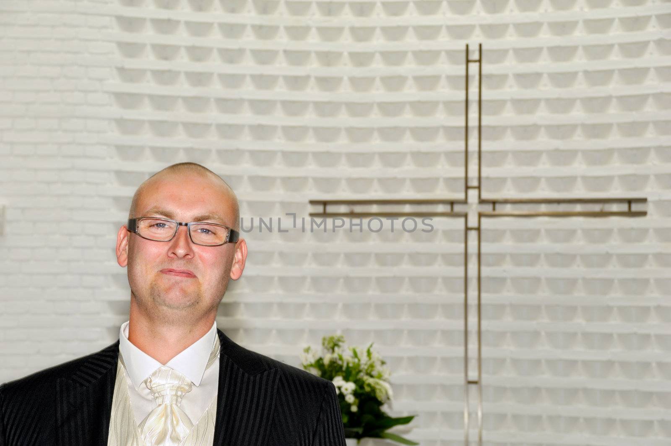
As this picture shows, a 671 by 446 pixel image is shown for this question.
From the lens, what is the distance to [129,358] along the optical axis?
1.40 meters

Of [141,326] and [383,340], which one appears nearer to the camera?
[141,326]

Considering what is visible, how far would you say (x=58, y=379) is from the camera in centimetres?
136

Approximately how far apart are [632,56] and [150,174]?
2.45 m

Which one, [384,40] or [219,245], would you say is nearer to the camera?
[219,245]

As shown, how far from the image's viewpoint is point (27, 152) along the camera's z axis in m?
3.37

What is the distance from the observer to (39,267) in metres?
3.35

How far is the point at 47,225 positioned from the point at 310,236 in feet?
4.29

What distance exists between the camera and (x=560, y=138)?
132 inches

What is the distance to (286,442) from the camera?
4.44 ft

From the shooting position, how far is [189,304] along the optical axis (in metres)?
1.34

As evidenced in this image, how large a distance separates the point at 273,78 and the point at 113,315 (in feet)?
4.72

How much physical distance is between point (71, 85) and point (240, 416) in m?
2.56

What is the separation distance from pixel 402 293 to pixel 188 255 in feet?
7.05

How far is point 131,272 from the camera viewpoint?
53.7 inches

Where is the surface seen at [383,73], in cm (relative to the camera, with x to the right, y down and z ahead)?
(25, -77, 346)

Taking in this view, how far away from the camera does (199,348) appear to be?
1.40 meters

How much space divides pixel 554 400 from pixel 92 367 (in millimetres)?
2503

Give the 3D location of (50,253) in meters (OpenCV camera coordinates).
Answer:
(-1.41, 0.15, 3.36)

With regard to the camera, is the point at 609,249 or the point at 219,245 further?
the point at 609,249

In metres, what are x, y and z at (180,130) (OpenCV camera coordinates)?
(-0.79, -0.47, 3.43)
